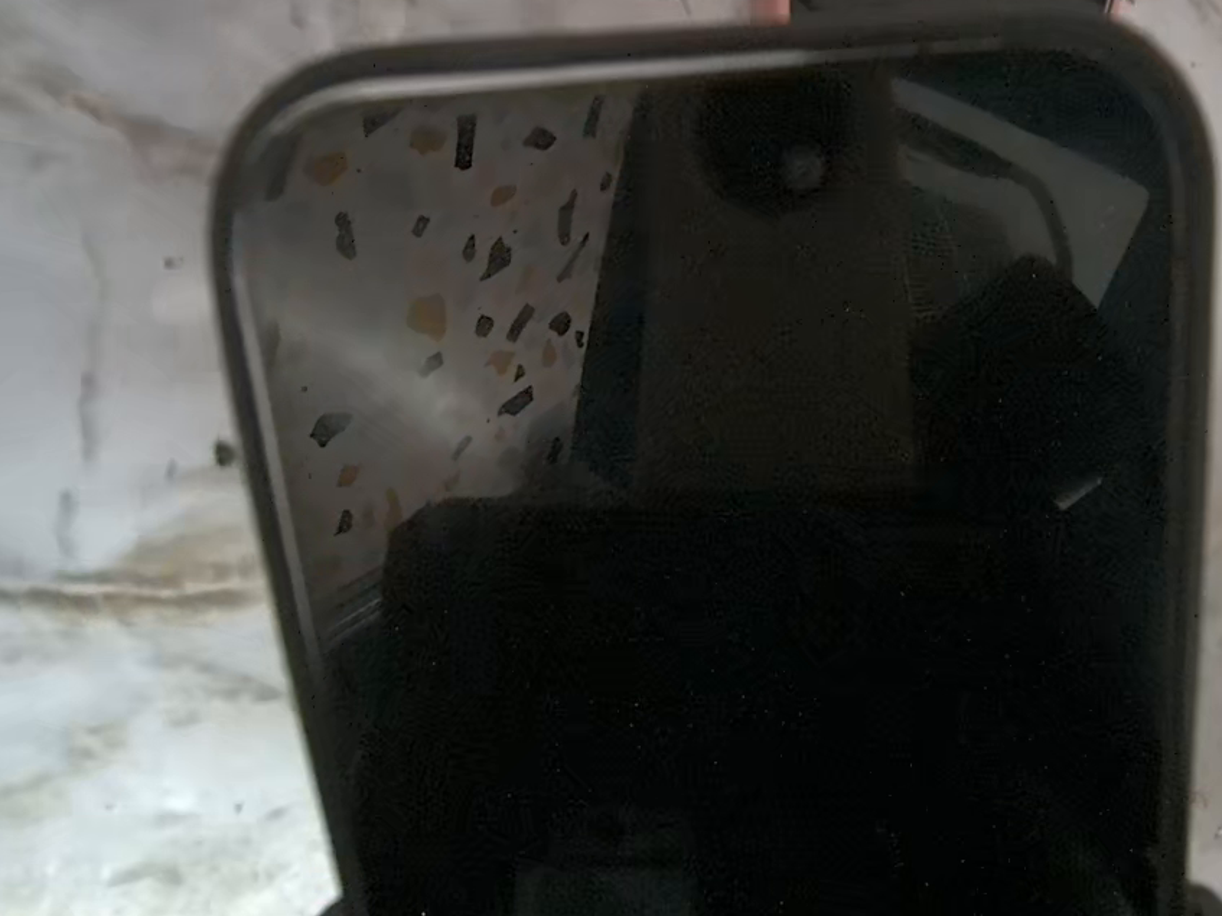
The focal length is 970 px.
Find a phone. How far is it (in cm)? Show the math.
Pixel: (720, 338)
Endpoints: (287, 646), (1194, 615)
Size in the image = sqrt((1194 - 287)^2 + (646 - 615)^2) = 908 px
Actual size: about 7.3 cm
Depth = focal length * actual size / size in the image = 970 * 7.3 / 908 = 7.8 cm
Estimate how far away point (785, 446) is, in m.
0.074
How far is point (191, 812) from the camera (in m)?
0.148
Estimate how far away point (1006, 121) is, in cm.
6.8
